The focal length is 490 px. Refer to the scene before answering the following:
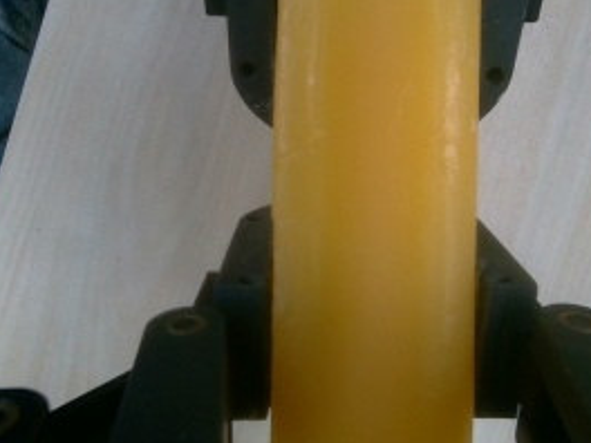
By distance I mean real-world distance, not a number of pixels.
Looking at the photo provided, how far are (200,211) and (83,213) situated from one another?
0.045 metres

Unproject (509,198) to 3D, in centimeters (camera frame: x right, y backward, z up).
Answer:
(7.7, -17.3, 0.9)

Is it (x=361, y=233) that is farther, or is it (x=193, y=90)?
(x=193, y=90)

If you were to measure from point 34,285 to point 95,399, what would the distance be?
142mm

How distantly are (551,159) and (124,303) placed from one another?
16.6cm

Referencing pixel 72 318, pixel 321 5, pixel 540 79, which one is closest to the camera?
pixel 321 5

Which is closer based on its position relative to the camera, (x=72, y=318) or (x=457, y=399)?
(x=457, y=399)

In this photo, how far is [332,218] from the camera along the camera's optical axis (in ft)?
0.233

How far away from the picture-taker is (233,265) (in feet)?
0.270

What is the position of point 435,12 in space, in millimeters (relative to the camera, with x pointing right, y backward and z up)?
(20, -67, 30)

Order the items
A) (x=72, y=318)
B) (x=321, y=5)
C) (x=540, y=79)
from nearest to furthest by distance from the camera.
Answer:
(x=321, y=5) → (x=540, y=79) → (x=72, y=318)

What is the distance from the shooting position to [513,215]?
0.173 metres

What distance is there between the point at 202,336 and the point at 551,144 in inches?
5.97

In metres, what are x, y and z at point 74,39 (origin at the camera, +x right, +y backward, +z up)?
(-0.081, -0.179, 0.067)

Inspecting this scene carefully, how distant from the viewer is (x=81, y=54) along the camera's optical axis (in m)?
0.179

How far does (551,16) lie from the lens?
16.5 cm

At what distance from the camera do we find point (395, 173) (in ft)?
0.228

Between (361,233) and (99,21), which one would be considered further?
(99,21)

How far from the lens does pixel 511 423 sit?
18.2 centimetres

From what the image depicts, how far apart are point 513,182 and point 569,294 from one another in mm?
46

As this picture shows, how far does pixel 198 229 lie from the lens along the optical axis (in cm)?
18.3

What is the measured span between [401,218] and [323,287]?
0.015m

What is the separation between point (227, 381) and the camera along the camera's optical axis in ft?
0.216
